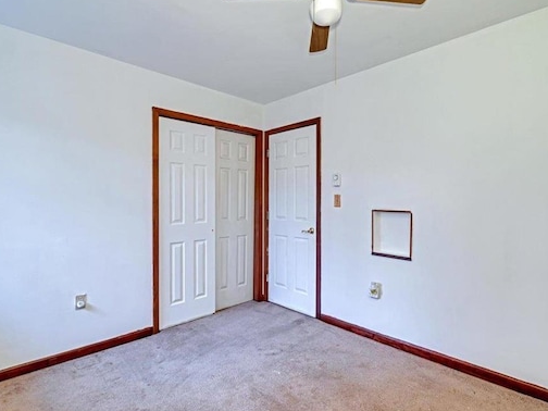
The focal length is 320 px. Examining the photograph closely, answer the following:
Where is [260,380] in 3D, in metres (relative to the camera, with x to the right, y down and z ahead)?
(-0.09, 1.18, 2.18)

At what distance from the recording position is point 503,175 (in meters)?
2.04

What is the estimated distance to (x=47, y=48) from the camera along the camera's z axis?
7.86 feet

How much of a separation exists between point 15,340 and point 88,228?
0.87m

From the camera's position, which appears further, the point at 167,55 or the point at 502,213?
the point at 167,55

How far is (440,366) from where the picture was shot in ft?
7.53

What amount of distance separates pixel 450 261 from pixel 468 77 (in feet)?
4.38

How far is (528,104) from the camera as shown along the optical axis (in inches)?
76.1

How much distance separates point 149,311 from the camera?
9.72 feet

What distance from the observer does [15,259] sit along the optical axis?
2315 mm

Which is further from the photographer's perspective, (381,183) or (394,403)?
(381,183)

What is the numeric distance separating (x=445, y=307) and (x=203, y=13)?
2626mm

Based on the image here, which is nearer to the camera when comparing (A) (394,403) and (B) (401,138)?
(A) (394,403)

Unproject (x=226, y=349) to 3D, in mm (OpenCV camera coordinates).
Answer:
(-379, 1170, 2634)

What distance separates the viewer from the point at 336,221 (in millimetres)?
3080

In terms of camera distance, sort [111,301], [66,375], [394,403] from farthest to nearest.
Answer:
[111,301], [66,375], [394,403]

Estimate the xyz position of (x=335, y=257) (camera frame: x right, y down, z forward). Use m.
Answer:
(0.60, 0.50, 3.09)

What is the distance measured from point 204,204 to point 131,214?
756 mm

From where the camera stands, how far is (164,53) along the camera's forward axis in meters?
2.57

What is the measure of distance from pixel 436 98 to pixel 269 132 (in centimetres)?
194

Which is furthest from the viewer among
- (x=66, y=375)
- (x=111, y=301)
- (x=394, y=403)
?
(x=111, y=301)

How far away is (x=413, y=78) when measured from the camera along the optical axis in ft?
8.15

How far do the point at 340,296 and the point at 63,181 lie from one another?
253 centimetres
